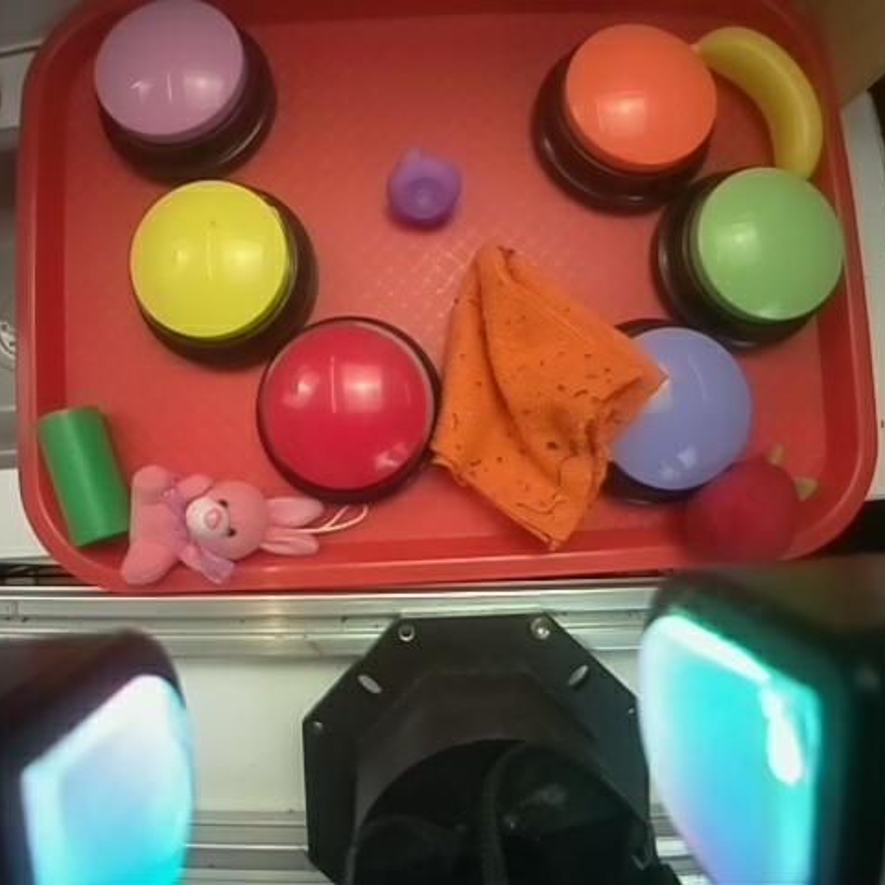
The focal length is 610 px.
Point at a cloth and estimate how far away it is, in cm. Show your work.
Pixel: (544, 382)
Endpoints: (459, 482), (586, 308)
Span in the image = sqrt((586 - 459)^2 + (482 - 308)^2) = 215 px
Physical span: about 9.3 cm
Depth = focal length * physical span / span in the image = 610 * 9.3 / 215 = 26.4 cm
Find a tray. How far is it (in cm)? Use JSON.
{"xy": [375, 78], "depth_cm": 29.9}
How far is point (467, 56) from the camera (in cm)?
30.1
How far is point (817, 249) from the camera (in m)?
0.27
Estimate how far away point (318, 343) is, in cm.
26.9
